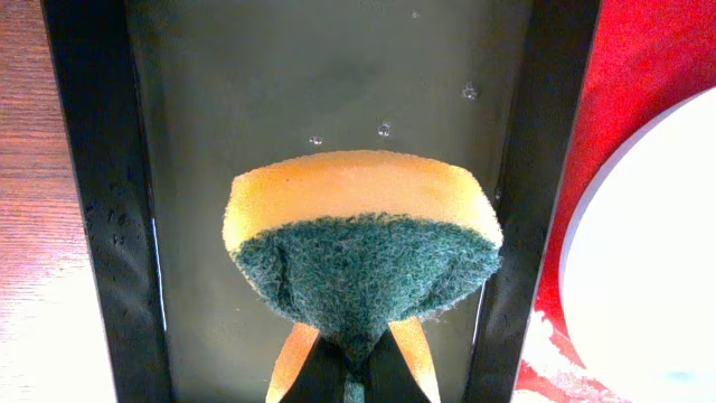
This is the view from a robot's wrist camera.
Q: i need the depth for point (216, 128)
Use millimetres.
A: 172 mm
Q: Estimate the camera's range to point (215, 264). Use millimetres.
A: 192 mm
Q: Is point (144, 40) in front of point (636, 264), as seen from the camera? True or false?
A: true
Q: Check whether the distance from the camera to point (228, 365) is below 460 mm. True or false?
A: true
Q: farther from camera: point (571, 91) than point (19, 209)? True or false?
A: false
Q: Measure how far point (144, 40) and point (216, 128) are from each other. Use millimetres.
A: 47 mm
